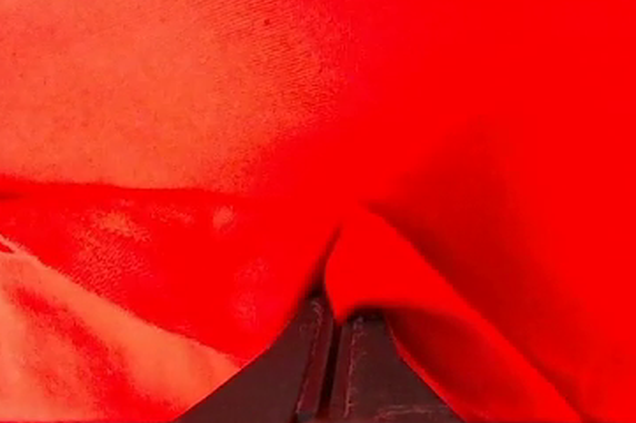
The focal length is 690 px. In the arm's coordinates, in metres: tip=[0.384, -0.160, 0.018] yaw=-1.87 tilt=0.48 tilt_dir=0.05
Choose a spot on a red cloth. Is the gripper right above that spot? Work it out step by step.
Red cloth: pixel (580, 81)
Spot straight below the gripper: (348, 301)
Error right in the picture ≈ 0.044 m
Error up in the picture ≈ 0.051 m
Picture right, in the arm's axes = (cos(yaw), sin(yaw)) = (cos(-1.87), sin(-1.87)) = (-0.295, -0.956)
Picture up, in the arm's axes = (-sin(yaw), cos(yaw)) = (0.956, -0.295)
Move = error right · picture right + error up · picture up = 0.044 · (-0.295, -0.956) + 0.051 · (0.956, -0.295) = (0.036, -0.057) m
New position = tip + move = (0.384, -0.160) + (0.036, -0.057) = (0.420, -0.217) m
Length of the move = √(0.036² + (-0.057)²) = 0.067 m
Lined up (within 0.02 m)? 0.067 ≥ 0.02, so no
